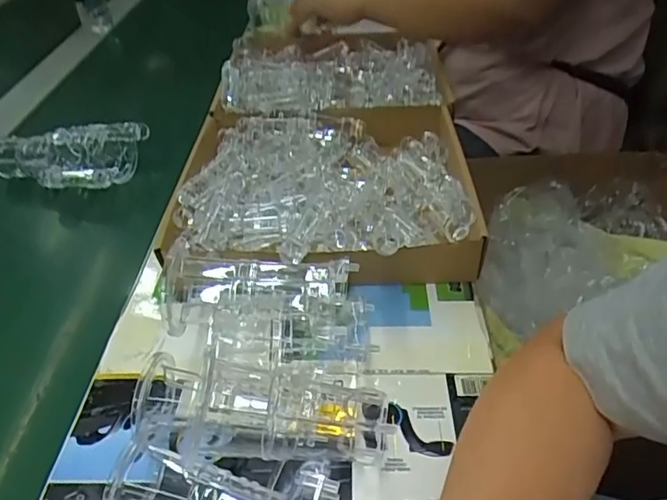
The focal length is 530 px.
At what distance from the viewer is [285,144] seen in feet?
2.09

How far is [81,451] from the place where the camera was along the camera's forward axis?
1.320 feet

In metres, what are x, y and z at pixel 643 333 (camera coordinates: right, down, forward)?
(0.177, 0.048, 0.304)

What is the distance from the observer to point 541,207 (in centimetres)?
84.8

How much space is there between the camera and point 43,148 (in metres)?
0.69

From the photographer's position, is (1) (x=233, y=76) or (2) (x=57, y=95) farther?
(2) (x=57, y=95)

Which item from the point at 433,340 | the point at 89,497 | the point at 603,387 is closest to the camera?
the point at 603,387

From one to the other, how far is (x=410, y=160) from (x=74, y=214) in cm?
45.0

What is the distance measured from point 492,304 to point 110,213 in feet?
1.74

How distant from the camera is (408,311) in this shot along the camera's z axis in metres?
0.49

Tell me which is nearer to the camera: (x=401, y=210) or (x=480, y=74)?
(x=401, y=210)

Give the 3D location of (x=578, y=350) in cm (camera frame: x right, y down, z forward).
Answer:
(16.0, 6.6, 34.7)

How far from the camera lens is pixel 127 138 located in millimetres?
712

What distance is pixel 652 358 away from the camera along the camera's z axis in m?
0.30

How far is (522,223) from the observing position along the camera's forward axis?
0.87m

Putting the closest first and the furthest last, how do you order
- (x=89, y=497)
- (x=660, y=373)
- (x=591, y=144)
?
(x=660, y=373) → (x=89, y=497) → (x=591, y=144)

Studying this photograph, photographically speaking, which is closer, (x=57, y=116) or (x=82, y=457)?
(x=82, y=457)

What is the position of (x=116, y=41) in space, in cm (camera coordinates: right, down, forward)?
(-49.0, -47.1, 119.7)

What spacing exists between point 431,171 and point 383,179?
0.07 metres

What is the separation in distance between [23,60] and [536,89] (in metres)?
1.57

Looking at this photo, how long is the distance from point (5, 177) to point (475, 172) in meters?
0.67

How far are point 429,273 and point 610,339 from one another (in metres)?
0.20

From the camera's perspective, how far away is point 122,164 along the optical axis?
710 millimetres
